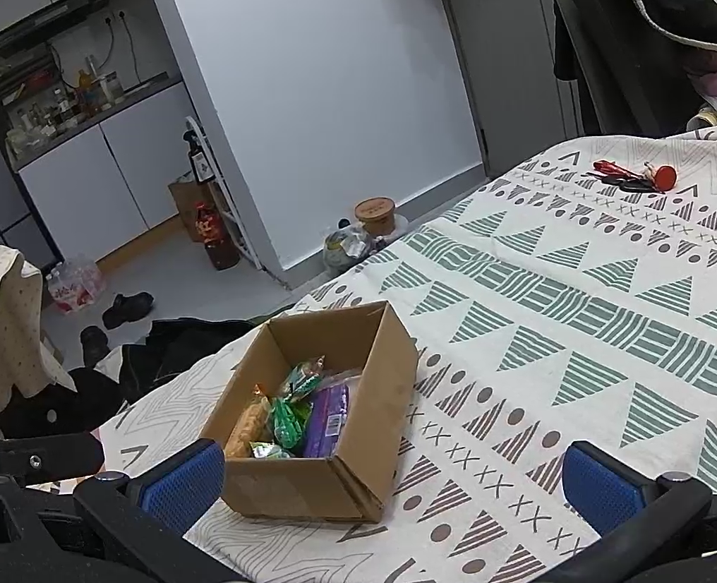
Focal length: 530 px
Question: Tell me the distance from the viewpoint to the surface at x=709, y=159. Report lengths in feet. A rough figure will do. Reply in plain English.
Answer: The distance from the camera to the surface at x=709, y=159 comes out to 2 ft.

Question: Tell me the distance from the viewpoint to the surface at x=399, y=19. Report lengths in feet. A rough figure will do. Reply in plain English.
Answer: The distance from the camera to the surface at x=399, y=19 comes out to 5 ft.

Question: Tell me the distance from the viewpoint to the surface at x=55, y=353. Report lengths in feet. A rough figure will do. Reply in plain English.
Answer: The distance from the camera to the surface at x=55, y=353 comes out to 6 ft.

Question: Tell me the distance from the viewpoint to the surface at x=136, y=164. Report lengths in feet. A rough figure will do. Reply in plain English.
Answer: The distance from the camera to the surface at x=136, y=164 comes out to 8 ft.

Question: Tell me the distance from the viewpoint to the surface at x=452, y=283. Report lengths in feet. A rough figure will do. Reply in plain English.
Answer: The distance from the camera to the surface at x=452, y=283 comes out to 2 ft.

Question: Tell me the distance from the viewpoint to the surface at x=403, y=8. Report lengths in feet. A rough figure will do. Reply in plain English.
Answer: The distance from the camera to the surface at x=403, y=8 comes out to 5 ft.

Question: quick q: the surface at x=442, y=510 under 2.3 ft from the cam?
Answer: yes

